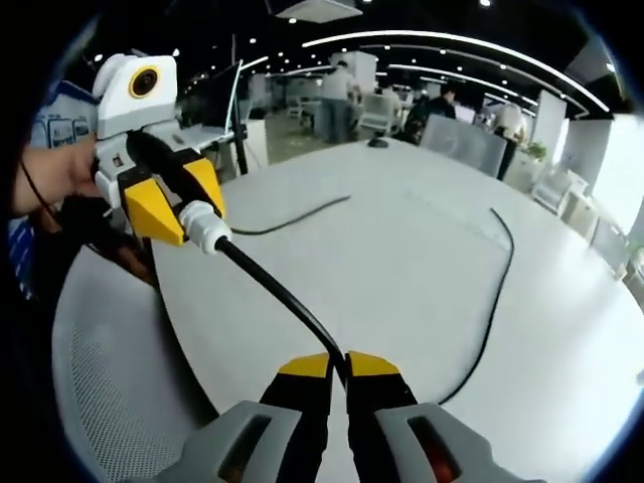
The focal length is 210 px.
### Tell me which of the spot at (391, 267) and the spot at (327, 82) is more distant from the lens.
The spot at (327, 82)

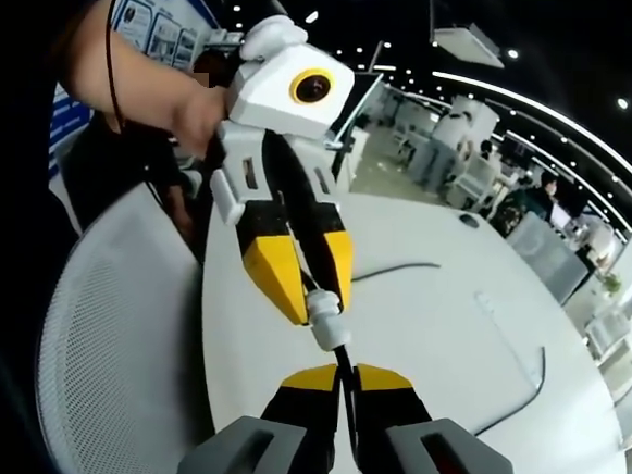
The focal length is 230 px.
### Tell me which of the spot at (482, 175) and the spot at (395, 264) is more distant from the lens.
The spot at (482, 175)

